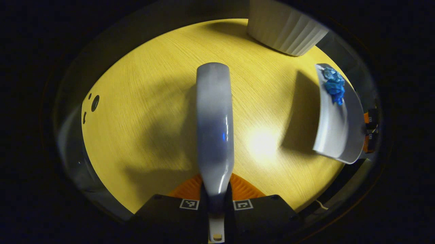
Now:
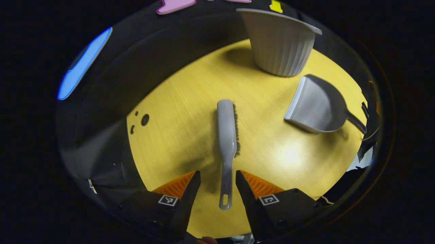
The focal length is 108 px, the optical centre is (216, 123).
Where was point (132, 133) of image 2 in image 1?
[84, 122]
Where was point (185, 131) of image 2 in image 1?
[136, 116]
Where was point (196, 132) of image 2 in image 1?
[152, 117]
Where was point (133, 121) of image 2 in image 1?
[86, 106]
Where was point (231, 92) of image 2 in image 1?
[214, 58]
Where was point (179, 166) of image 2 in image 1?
[133, 174]
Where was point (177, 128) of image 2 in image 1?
[126, 111]
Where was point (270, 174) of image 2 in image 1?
[274, 182]
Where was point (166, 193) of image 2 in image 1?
on the gripper
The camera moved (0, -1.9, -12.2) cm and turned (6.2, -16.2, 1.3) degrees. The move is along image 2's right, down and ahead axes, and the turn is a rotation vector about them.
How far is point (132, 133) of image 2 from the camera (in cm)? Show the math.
In image 1: (84, 122)
Lens distortion: too large to triangulate
Estimated depth: about 35.3 cm
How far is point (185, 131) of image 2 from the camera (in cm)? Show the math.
In image 1: (136, 116)
Lens distortion: too large to triangulate
Estimated depth: about 30.3 cm
